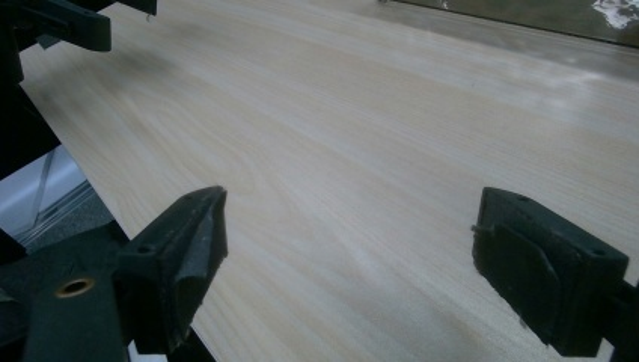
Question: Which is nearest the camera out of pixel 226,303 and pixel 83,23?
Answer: pixel 226,303

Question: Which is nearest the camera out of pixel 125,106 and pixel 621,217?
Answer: pixel 621,217

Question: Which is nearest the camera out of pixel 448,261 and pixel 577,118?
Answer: pixel 448,261

